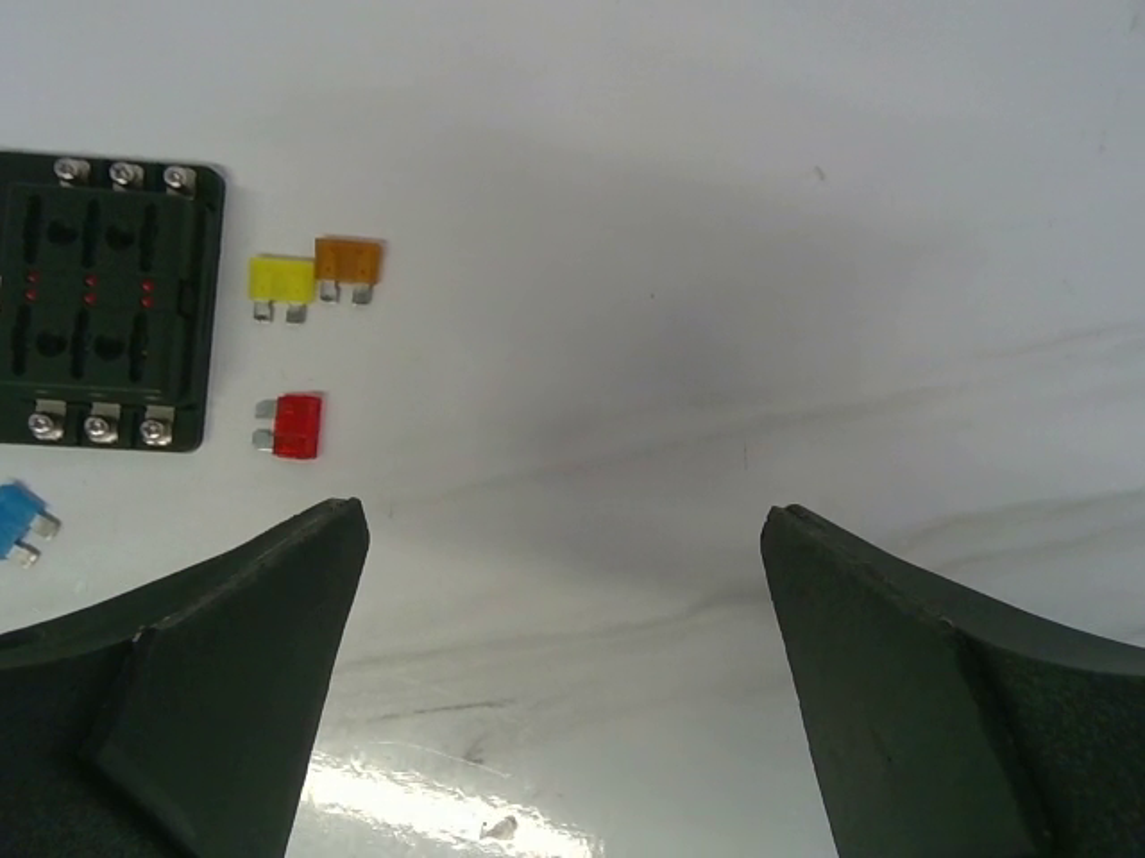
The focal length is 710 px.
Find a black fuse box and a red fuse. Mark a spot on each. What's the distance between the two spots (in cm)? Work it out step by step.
Black fuse box: at (110, 242), depth ~ 18.9 cm
Red fuse: at (296, 412), depth ~ 20.6 cm
Offset across the image ~ 6.4 cm
Depth offset = 20.6 - 18.9 = 1.7 cm
Straight-line distance = sqrt(offset across the image**2 + depth offset**2) = sqrt(6.4**2 + 1.7**2) = 6.6 cm
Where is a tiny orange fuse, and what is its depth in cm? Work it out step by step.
Position in the image: (344, 260)
Opposite edges: (315, 271), (381, 271)
Apparent size = 381 - 315 = 66 px
Real size ~ 2.0 cm
Distance = focal length * real size / apparent size = 710 * 2.0 / 66 = 21.5 cm
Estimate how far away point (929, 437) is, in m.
0.223
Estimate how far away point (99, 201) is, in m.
0.189
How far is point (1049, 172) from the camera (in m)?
0.230
